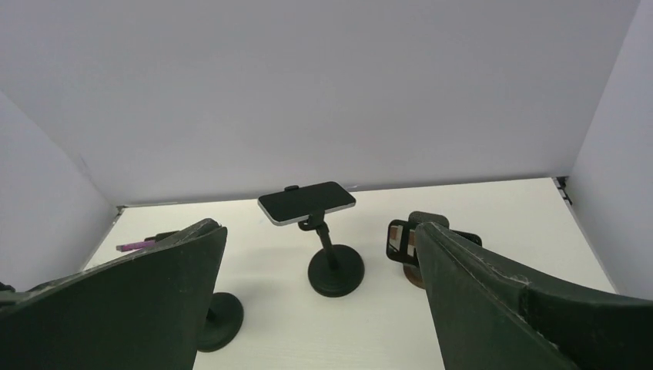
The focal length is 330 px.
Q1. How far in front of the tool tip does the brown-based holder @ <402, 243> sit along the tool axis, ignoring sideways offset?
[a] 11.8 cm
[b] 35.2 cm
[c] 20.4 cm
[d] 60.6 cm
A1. c

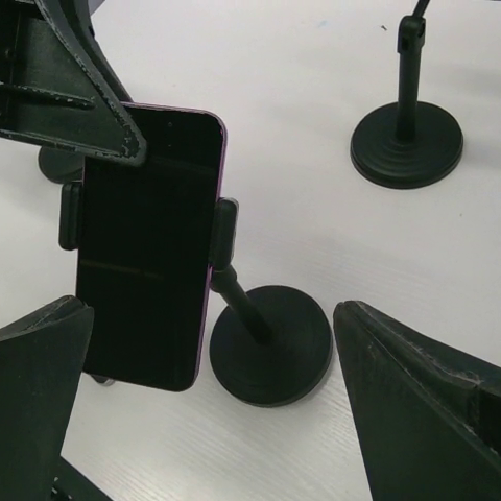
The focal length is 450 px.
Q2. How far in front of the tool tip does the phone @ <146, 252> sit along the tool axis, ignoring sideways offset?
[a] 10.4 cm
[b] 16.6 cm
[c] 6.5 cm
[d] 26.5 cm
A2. c

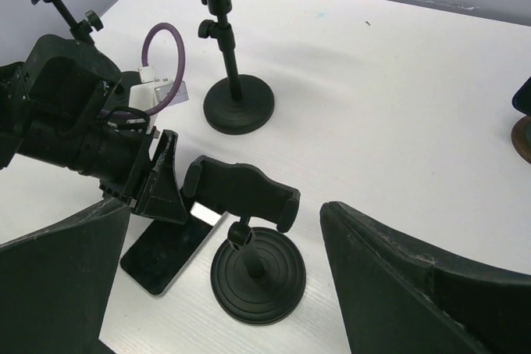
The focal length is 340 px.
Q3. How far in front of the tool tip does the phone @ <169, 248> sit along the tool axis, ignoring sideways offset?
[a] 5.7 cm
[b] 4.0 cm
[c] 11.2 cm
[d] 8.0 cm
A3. c

